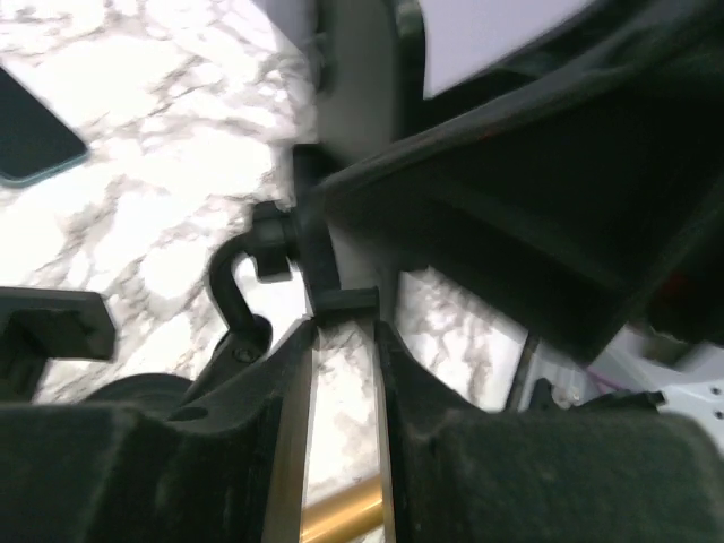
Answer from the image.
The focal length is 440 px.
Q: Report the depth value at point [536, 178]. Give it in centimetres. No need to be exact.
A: 9 cm
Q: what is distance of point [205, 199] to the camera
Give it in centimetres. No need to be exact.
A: 41 cm
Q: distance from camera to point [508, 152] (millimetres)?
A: 92 mm
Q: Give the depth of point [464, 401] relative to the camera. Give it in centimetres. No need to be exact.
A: 8 cm
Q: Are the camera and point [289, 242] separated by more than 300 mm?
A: no
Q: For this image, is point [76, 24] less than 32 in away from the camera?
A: yes
